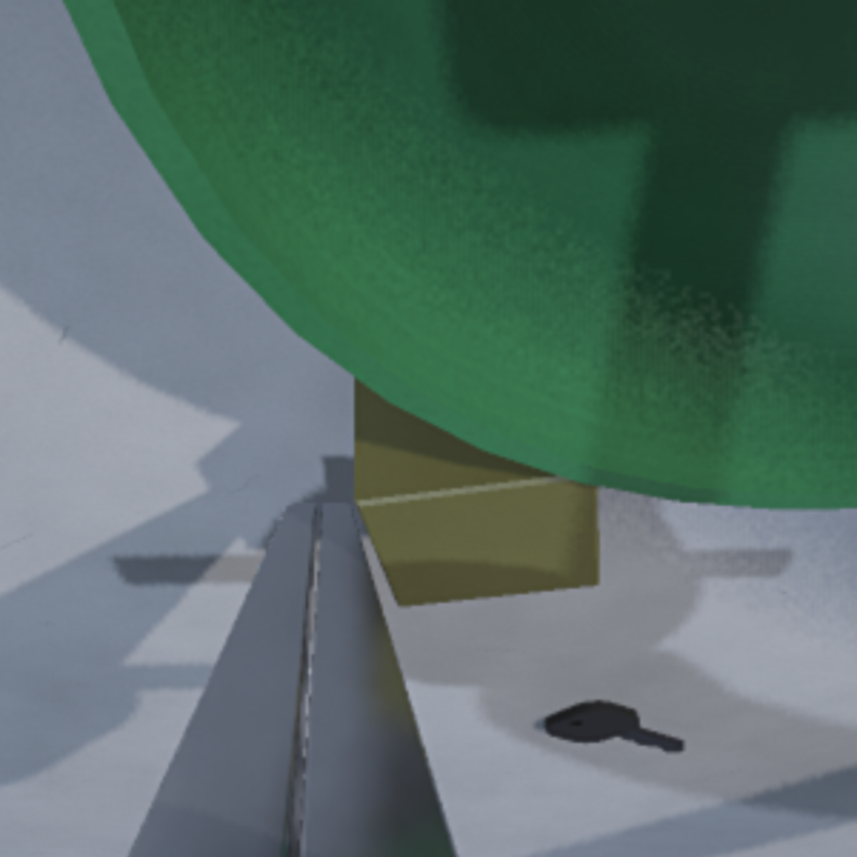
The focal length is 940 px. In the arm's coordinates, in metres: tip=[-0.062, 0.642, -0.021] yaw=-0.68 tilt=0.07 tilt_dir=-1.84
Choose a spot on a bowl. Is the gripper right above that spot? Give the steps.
Bowl: pixel (652, 21)
Going straight down, the gripper lands at: (321, 433)
Error right in the image ≈ 0.038 m
Error up in the image ≈ 0.077 m
Image right, in the arm's axes = (cos(yaw), sin(yaw)) = (cos(-0.68), sin(-0.68)) = (0.778, -0.629)
Image up, in the arm's axes = (-sin(yaw), cos(yaw)) = (0.629, 0.778)
Move = error right × image right + error up × image up = 0.038 × (0.778, -0.629) + 0.077 × (0.629, 0.778) = (0.078, 0.036) m
Goal = tip + move = (-0.062, 0.642) + (0.078, 0.036) = (0.016, 0.678) m
Length of the move = √(0.078² + 0.036²) = 0.086 m
Lined up (within 0.02 m)? 0.086 ≥ 0.02, so no
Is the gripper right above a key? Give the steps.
Key: pixel (607, 724)
Going straight down, the gripper lands at: (321, 433)
Error right in the image ≈ 0.076 m
Error up in the image ≈ -0.140 m
Image right, in the arm's axes = (cos(yaw), sin(yaw)) = (cos(-0.68), sin(-0.68)) = (0.778, -0.629)
Image up, in the arm's axes = (-sin(yaw), cos(yaw)) = (0.629, 0.778)
Move = error right × image right + error up × image up = 0.076 × (0.778, -0.629) + (-0.140) × (0.629, 0.778) = (-0.029, -0.157) m
Goal = tip + move = (-0.062, 0.642) + (-0.029, -0.157) = (-0.091, 0.485) m
Length of the move = √((-0.029)² + (-0.157)²) = 0.160 m
Lined up (within 0.02 m)? 0.160 ≥ 0.02, so no
